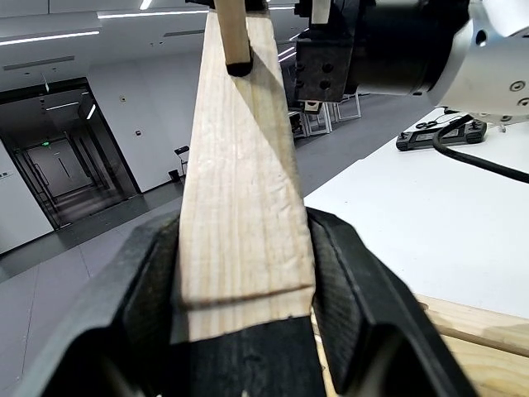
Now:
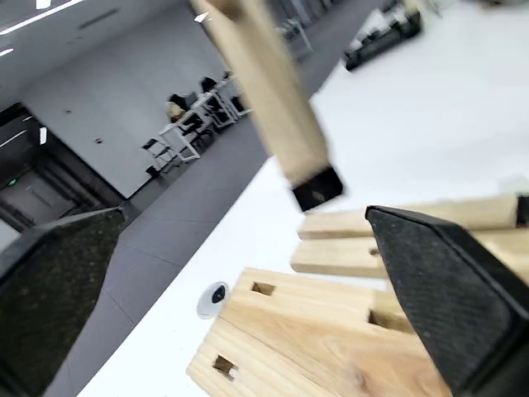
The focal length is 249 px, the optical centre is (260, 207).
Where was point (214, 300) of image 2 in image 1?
hidden
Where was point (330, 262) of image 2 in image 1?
hidden
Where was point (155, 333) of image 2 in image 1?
hidden
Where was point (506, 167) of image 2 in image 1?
out of view
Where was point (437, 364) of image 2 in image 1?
on the gripper
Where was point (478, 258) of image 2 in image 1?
on the gripper
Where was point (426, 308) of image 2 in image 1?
on the gripper
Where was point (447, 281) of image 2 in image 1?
on the gripper
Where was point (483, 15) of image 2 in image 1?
out of view
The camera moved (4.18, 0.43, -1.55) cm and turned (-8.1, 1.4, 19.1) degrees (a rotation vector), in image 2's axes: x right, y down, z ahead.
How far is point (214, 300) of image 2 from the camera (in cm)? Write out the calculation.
Same point in image 1: hidden, so can't triangulate
Depth by eye ~ 34.3 cm
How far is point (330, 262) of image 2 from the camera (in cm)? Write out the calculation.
Same point in image 1: hidden, so can't triangulate
Depth by eye ~ 25.9 cm
